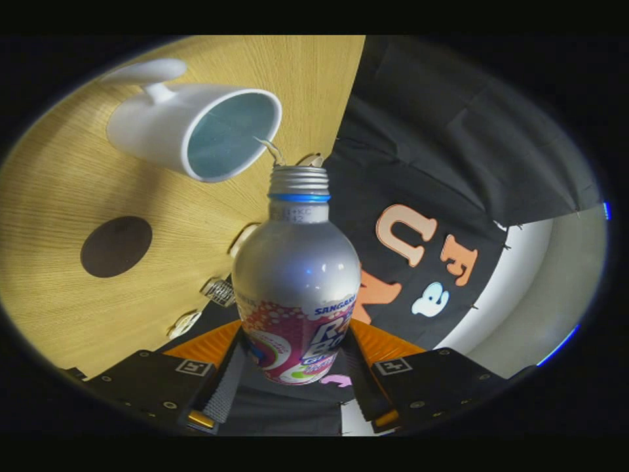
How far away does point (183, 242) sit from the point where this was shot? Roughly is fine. It's 29 centimetres away.
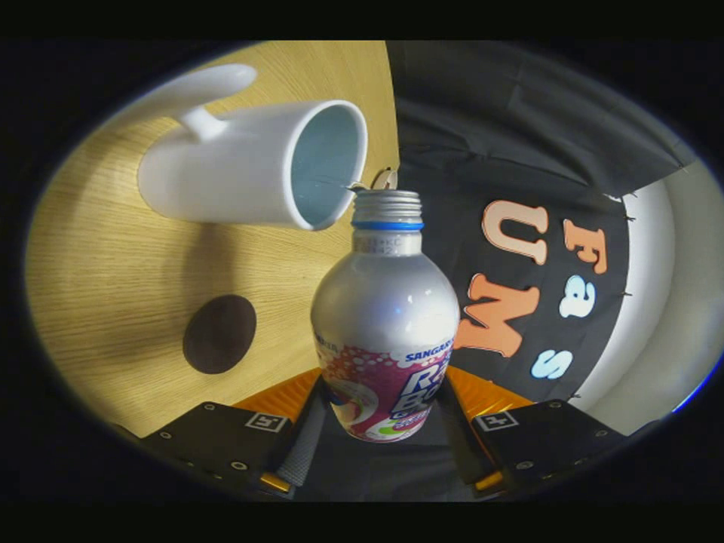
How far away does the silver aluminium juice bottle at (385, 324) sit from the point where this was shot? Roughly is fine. It's 8 centimetres away.
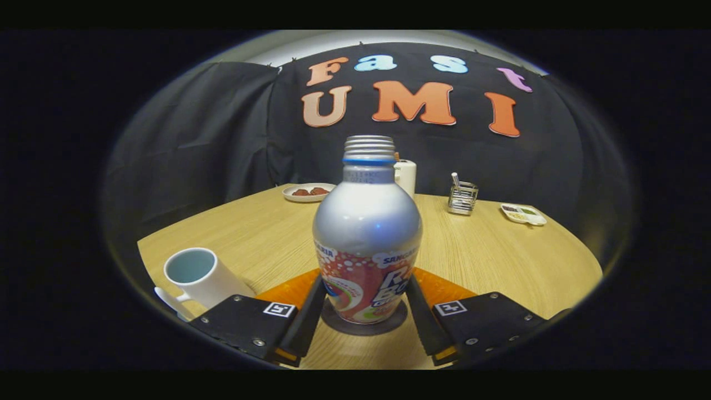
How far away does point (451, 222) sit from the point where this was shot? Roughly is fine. It's 43 centimetres away.
